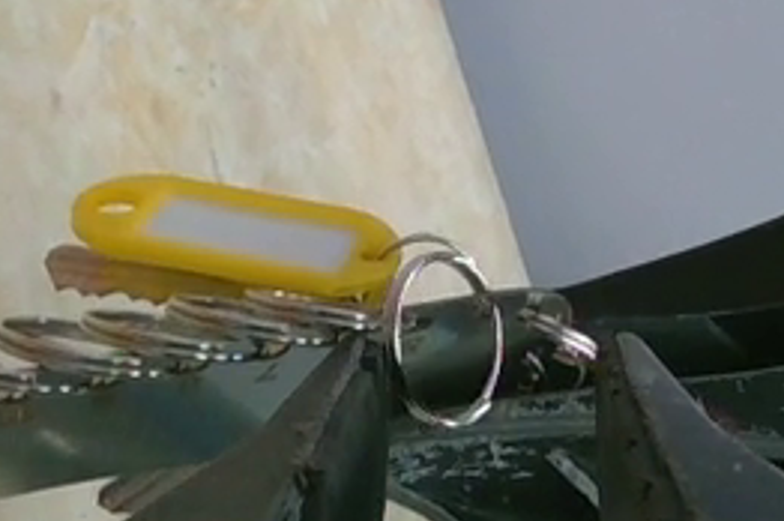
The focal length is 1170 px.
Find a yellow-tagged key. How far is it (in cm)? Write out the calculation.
Location: (181, 223)
Edges: (77, 205), (397, 266)
Apparent span = √((397 − 77)² + (266 − 205)²) = 326 px
Physical span ≈ 4.4 cm
Distance = focal length × physical span / apparent span = 1170 × 4.4 / 326 = 15.8 cm
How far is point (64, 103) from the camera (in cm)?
33.2
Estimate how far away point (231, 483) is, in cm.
9.4
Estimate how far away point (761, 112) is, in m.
0.774
